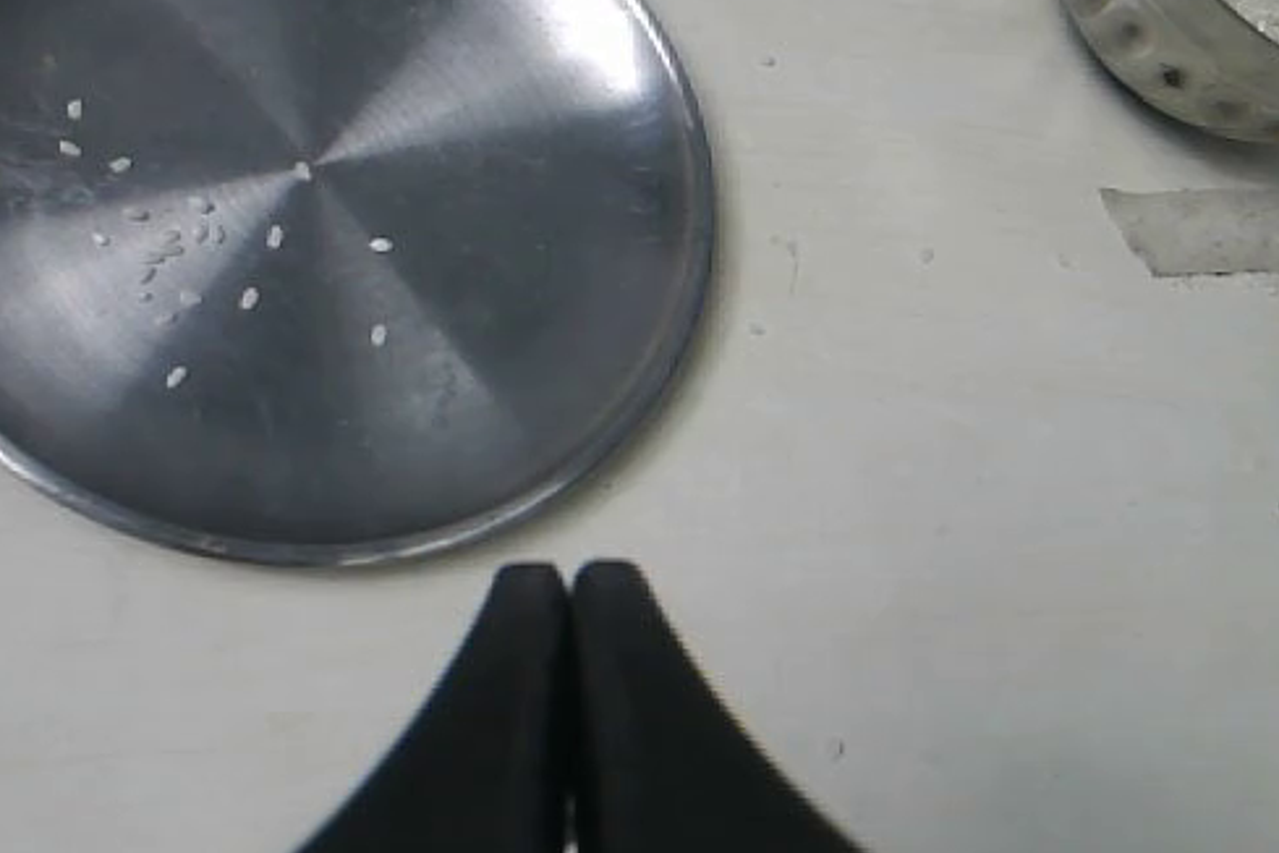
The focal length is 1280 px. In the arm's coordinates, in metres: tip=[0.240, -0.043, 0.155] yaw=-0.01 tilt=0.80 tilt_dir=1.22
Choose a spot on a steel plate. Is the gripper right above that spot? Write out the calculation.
Steel plate: at (482, 64)
Where the gripper would land: (300, 760)
Error right in the image ≈ 0.032 m
Error up in the image ≈ 0.170 m
Image right, in the arm's axes = (cos(yaw), sin(yaw)) = (cos(-0.01), sin(-0.01)) = (1.000, -0.010)
Image up, in the arm's axes = (-sin(yaw), cos(yaw)) = (0.010, 1.000)
Move = error right × image right + error up × image up = 0.032 × (1.000, -0.010) + 0.170 × (0.010, 1.000) = (0.034, 0.170) m
Goal = tip + move = (0.240, -0.043) + (0.034, 0.170) = (0.274, 0.127) m
Length of the move = √(0.034² + 0.170²) = 0.173 m
Lined up (within 0.02 m)? 0.173 ≥ 0.02, so no
